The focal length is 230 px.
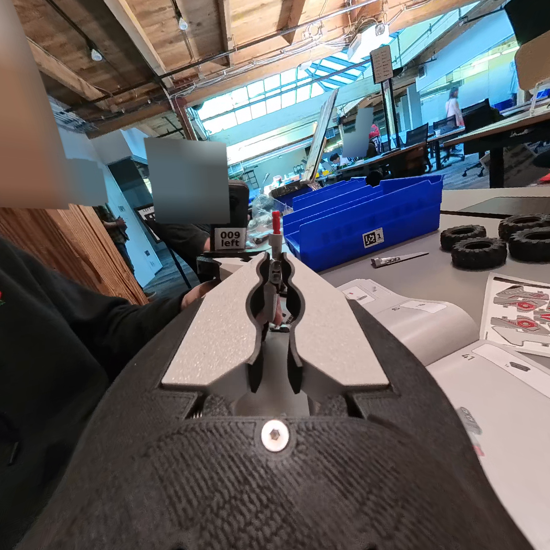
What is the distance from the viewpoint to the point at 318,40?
14.031 ft

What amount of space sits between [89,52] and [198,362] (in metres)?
5.255

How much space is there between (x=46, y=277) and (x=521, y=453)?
1.676ft

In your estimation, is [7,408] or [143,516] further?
[7,408]

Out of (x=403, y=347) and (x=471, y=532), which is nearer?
(x=471, y=532)

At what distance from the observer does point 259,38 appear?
162.83 inches

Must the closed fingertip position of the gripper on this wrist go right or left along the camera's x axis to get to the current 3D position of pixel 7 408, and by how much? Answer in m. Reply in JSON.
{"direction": "left", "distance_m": 0.234}

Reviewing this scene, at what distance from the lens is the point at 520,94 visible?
15.754 ft

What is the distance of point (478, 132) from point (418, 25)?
18.558ft

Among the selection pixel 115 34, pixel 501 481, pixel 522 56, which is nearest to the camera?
pixel 501 481

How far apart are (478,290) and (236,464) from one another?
1.072 feet

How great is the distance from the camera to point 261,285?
0.102 metres

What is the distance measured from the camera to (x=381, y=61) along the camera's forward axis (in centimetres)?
273.3

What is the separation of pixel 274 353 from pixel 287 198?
1481 mm

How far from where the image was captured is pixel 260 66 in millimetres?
4356

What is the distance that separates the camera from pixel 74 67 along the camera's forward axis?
11.293 feet

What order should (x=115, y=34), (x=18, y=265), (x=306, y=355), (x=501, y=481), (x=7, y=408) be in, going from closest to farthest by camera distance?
(x=306, y=355) → (x=501, y=481) → (x=7, y=408) → (x=18, y=265) → (x=115, y=34)

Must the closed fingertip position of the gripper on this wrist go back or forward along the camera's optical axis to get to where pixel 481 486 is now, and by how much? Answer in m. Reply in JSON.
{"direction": "back", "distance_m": 0.107}

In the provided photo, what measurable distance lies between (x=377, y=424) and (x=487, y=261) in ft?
1.122

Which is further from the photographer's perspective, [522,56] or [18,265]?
[522,56]

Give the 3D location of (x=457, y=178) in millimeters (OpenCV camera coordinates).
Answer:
(3091, -1639, 3900)

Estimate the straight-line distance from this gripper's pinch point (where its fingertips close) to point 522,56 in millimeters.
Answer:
2168

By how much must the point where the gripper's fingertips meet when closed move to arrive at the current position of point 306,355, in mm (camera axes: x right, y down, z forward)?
(10, 39, -81)

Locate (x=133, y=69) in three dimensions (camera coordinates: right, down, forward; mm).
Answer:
(-2372, -3435, 3856)

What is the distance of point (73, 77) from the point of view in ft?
11.317

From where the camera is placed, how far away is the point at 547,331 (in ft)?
0.633

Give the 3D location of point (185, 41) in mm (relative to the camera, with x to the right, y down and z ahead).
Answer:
(-1417, -3704, 3663)
